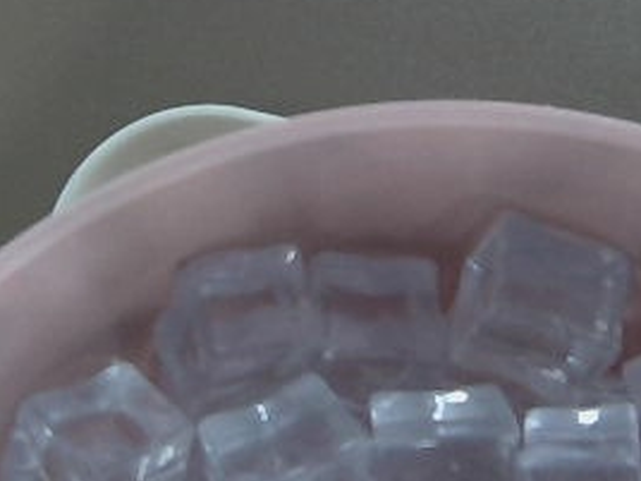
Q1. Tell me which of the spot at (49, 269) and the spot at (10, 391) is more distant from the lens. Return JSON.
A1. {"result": "spot at (10, 391)"}

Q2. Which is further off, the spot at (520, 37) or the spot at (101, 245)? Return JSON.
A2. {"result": "spot at (520, 37)"}

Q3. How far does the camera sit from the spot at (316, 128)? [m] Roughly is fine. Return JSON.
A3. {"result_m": 0.15}

